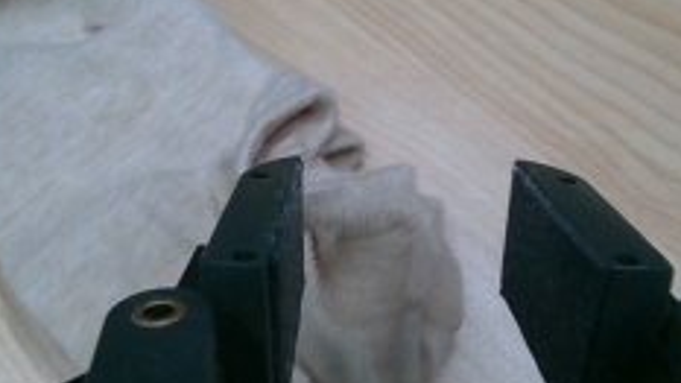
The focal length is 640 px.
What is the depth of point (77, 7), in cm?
18.2
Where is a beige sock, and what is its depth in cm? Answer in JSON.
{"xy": [97, 103], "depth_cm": 16.3}
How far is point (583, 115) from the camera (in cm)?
17.6
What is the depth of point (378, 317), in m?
0.11
